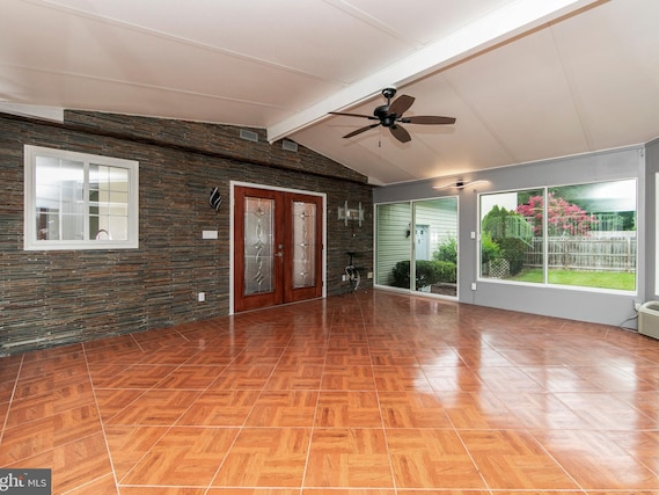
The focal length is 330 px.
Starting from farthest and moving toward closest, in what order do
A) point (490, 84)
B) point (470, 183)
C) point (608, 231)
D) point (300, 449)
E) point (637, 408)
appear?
point (470, 183) > point (608, 231) > point (490, 84) > point (637, 408) > point (300, 449)

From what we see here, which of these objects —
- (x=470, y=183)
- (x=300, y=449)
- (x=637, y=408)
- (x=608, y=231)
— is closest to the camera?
(x=300, y=449)

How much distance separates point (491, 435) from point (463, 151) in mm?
4373

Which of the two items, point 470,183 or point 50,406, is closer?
point 50,406

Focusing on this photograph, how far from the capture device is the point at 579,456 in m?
1.81

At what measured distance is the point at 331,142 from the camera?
5.76 meters

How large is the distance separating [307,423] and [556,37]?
3.73m

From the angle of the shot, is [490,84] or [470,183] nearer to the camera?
[490,84]

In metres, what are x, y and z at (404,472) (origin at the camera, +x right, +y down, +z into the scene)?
(0.40, 1.19, 1.73)

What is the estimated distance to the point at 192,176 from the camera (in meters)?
4.94

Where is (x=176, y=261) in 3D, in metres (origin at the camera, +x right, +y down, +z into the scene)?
(-2.18, 0.20, 4.79)

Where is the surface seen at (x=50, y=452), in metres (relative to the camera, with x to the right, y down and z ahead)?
(-1.60, 1.18, 1.95)

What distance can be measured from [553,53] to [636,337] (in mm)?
3507

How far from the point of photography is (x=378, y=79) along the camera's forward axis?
3.41 meters

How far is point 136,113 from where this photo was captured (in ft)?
13.5

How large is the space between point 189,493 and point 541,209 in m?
5.82

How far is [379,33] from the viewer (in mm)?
2726

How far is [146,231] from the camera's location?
14.8ft

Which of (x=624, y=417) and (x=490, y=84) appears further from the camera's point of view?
(x=490, y=84)

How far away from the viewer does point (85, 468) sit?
181 centimetres

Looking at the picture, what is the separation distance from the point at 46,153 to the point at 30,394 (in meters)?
2.60

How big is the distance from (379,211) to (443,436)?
6.20m

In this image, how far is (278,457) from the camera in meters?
1.88
